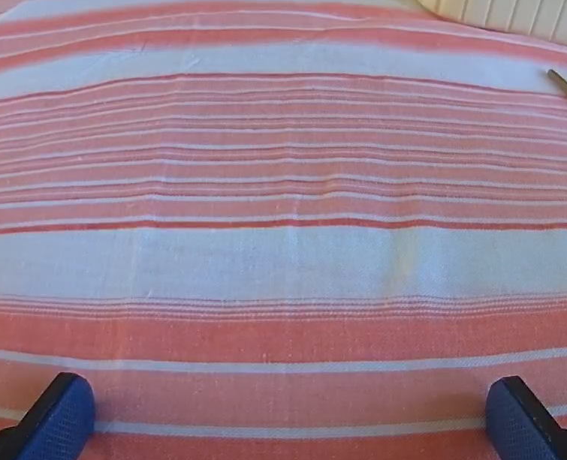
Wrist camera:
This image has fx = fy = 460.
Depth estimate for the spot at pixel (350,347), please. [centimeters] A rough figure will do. 12cm
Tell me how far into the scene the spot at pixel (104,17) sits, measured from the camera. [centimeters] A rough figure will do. 23cm
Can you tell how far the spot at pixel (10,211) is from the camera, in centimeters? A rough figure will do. 14cm
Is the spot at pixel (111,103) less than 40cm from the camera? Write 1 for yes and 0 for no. 1
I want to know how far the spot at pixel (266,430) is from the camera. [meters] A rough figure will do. 0.10m
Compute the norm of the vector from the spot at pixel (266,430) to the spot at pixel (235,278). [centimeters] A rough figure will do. 4cm
